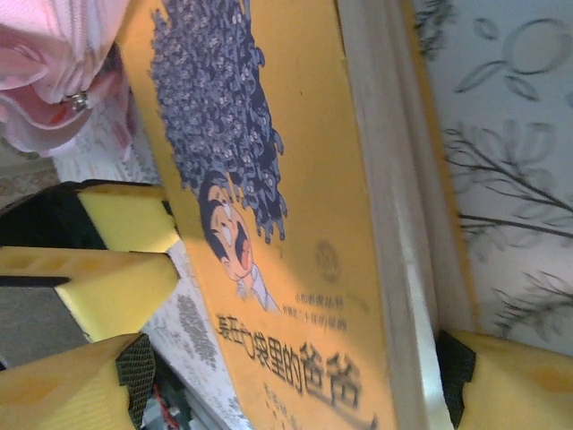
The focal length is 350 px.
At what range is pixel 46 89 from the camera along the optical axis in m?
0.171

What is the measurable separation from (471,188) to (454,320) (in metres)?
0.034

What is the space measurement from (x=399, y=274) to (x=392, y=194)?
0.061 feet

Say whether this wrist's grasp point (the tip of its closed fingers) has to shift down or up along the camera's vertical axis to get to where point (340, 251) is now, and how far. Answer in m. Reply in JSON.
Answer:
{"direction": "up", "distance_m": 0.026}

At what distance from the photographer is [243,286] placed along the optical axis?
0.141 m

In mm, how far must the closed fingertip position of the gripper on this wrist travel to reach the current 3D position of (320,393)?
37

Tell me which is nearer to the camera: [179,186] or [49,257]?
[49,257]

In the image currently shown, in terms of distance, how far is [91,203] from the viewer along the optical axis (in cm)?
18.7

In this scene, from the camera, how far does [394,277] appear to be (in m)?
0.080

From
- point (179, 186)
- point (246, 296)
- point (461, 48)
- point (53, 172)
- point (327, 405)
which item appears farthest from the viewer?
point (53, 172)

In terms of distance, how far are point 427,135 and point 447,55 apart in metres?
0.016

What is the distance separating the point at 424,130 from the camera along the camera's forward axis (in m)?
0.077

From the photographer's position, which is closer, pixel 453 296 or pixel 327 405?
pixel 453 296

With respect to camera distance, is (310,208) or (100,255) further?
(100,255)

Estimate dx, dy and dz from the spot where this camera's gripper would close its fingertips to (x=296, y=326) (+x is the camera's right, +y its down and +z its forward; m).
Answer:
(0.001, 0.002, 0.024)

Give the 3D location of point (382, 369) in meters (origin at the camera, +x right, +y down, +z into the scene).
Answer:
(0.024, 0.040, 0.090)

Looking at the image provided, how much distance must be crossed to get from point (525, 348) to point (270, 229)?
72mm

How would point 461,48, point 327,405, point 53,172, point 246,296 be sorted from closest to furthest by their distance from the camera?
point 461,48 < point 327,405 < point 246,296 < point 53,172

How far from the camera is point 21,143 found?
0.220m

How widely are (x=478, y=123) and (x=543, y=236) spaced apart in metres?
0.025

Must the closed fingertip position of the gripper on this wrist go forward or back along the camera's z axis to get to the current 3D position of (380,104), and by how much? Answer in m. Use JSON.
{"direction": "back", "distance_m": 0.022}

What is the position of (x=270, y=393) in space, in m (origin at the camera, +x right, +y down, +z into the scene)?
(-0.008, 0.080, 0.155)

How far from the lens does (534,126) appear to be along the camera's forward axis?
0.063m

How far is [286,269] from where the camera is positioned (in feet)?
0.365

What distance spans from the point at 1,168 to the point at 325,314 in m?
0.683

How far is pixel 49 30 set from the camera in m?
0.145

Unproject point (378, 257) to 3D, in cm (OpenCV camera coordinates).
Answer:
(2.0, 1.0, 8.0)
